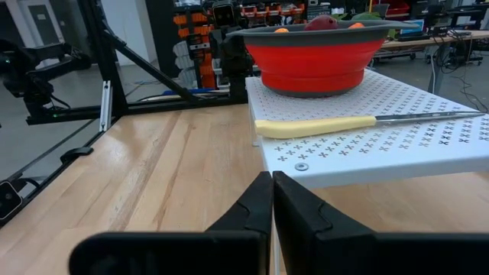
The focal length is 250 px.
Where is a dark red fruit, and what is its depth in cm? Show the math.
Pixel: (323, 22)
Edge pixels: (308, 23), (336, 21)
Apparent size = √((336 - 308)² + (23 - 21)²) = 28 px
Actual size ≈ 3.4 cm
Depth = focal length · actual size / apparent size = 250 · 3.4 / 28 = 30.4 cm
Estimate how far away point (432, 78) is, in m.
2.794
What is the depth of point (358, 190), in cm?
35.0
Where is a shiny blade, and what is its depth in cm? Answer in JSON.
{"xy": [415, 118], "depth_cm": 22.8}
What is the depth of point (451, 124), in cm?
21.5
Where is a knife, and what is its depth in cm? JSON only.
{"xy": [276, 129], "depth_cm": 21.1}
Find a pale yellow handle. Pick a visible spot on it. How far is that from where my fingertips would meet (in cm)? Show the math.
Where the fingertips would meet: at (270, 181), depth ≈ 10.9 cm
Pale yellow handle: at (304, 128), depth ≈ 21.2 cm
Ahead = object depth - fingertip depth = 21.2 - 10.9 = 10.3 cm
Right of the fingertips ≈ 4.0 cm
Down from the fingertips ≈ -2.8 cm
Total distance = √(ahead² + right² + down²) = √(10.3² + 4.0² + (-2.8)²) = 11.4 cm
